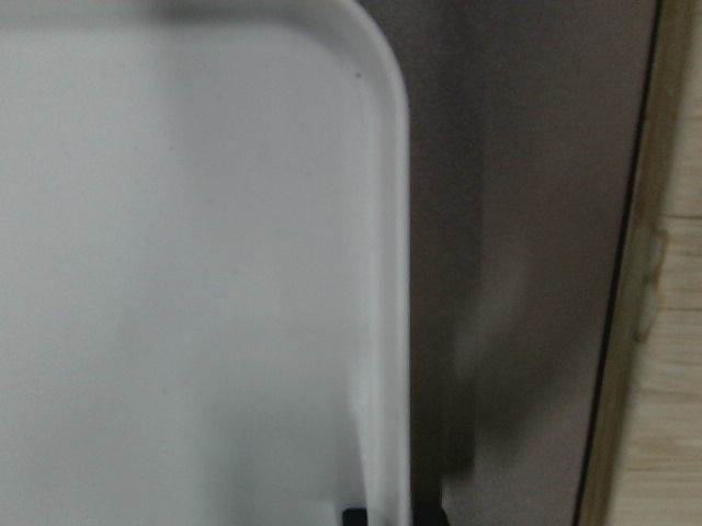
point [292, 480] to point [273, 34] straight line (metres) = 0.122
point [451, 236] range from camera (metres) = 0.135
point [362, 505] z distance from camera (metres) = 0.150
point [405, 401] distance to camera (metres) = 0.143
